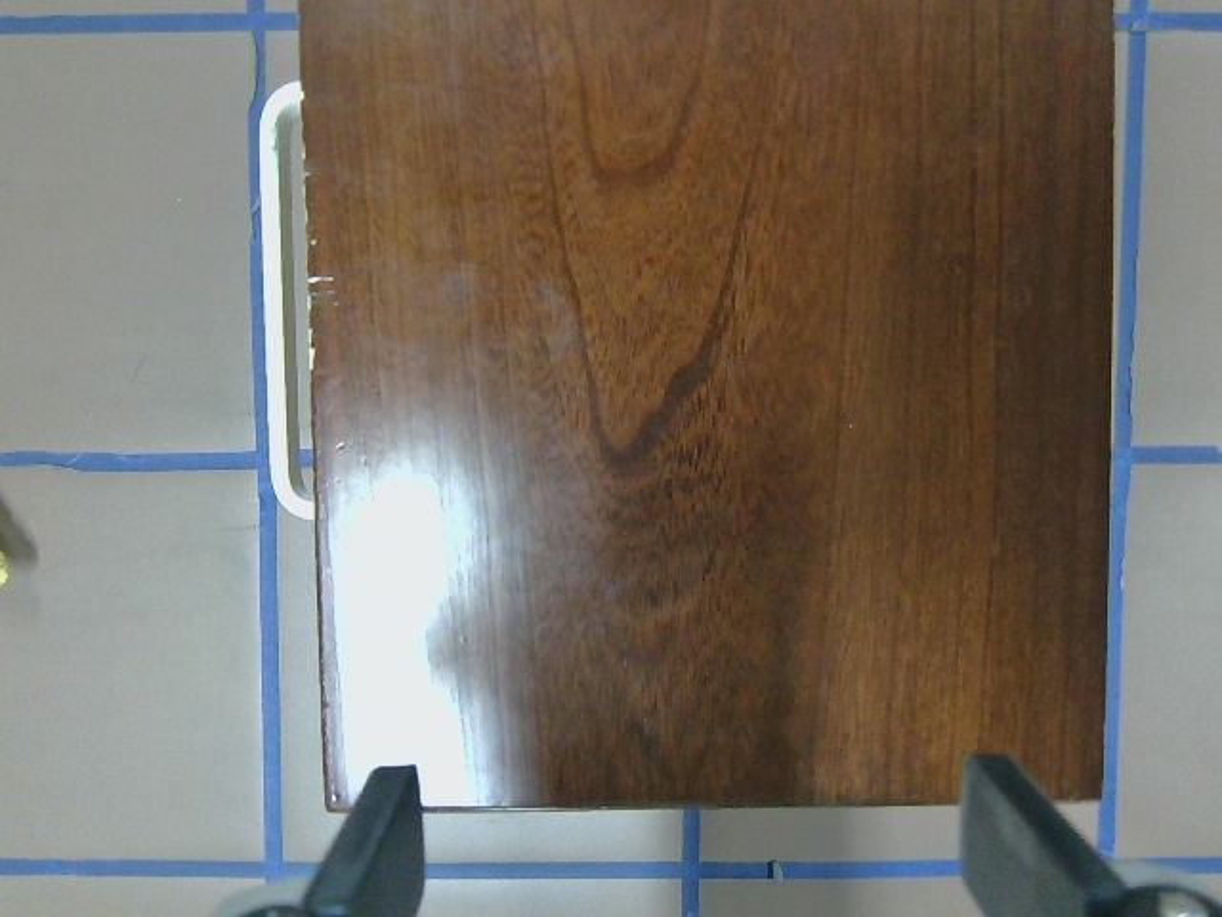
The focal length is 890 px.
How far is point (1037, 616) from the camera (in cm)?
29.4
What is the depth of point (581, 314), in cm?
28.6
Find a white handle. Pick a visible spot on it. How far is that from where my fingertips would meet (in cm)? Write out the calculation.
Where the fingertips would meet: pixel (684, 779), depth: about 16.0 cm
White handle: pixel (281, 113), depth: about 34.8 cm
Ahead = object depth - fingertip depth = 34.8 - 16.0 = 18.8 cm
Right of the fingertips: about -14.4 cm
Down from the fingertips: about -19.5 cm
Distance = sqrt(ahead^2 + right^2 + down^2) = sqrt(18.8^2 + (-14.4)^2 + (-19.5)^2) = 30.7 cm
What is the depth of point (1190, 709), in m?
0.51
